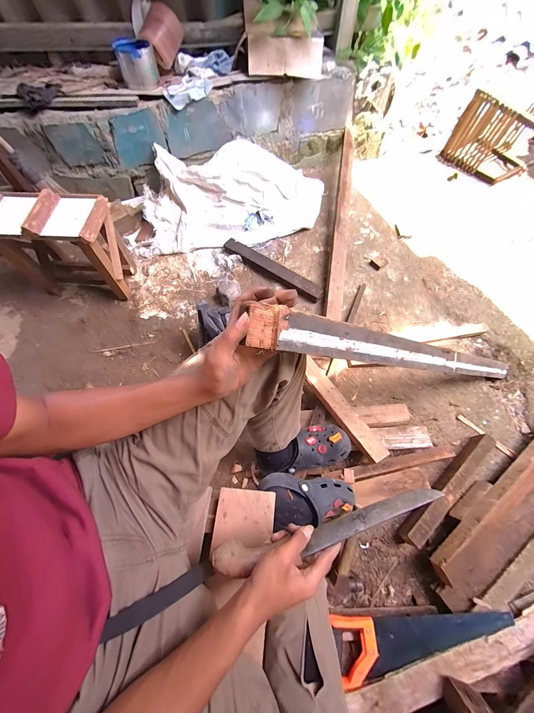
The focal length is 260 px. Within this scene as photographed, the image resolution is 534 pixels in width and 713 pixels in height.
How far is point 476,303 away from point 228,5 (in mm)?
1640

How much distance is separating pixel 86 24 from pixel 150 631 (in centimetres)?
204.8

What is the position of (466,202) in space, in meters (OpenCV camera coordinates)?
(1.052, -0.811, 1.362)

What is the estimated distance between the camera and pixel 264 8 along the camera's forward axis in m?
1.014

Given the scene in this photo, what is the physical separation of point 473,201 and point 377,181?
0.501m

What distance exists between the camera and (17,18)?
3.795 feet

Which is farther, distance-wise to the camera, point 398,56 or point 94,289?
point 398,56

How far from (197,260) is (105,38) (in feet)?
3.464

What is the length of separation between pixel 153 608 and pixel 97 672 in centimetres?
6.8

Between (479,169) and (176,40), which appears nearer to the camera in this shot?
(176,40)

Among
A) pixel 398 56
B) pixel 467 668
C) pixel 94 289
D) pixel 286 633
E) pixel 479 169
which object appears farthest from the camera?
pixel 479 169

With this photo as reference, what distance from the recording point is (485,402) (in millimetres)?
834

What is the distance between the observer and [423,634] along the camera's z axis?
0.581 metres

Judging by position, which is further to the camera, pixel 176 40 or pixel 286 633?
pixel 176 40

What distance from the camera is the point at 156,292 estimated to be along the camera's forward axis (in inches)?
42.39

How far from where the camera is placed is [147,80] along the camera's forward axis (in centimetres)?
110.7

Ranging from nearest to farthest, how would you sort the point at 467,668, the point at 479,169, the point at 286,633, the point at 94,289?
the point at 286,633
the point at 467,668
the point at 94,289
the point at 479,169

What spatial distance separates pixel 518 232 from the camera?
1245 millimetres

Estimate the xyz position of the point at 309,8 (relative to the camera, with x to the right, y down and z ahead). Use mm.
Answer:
(167, -1355, 1010)

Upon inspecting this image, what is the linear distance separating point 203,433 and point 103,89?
5.048 feet

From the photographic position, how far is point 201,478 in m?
0.428

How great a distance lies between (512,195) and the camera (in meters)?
1.339

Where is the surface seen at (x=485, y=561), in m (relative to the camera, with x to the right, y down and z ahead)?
(0.538, 0.504, 0.639)
